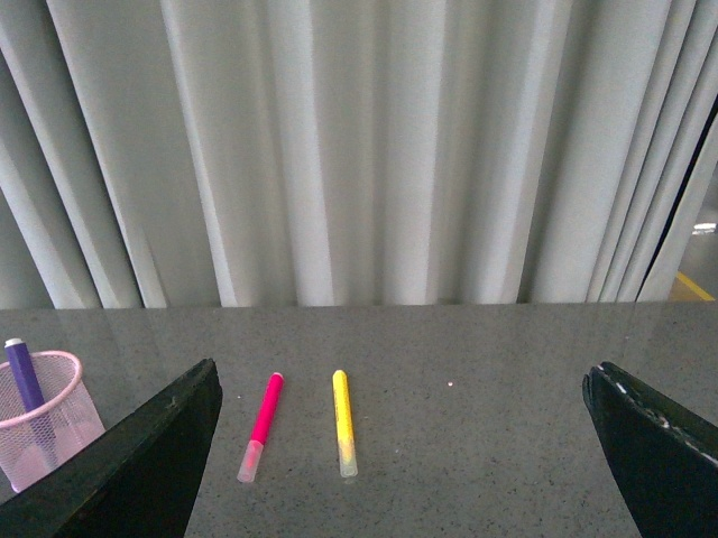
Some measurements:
Operator: Looking at the gripper, is the pink pen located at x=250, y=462 off to its left or its right?
Robot: I'd say left.
Operator: With 39 cm more along my pointing direction, would I still be short of the pink pen?
Robot: no
Operator: Tell me whether the pink pen is above or below the gripper axis in the wrist view, and how far.
Robot: Around 28.9 cm down, I think.
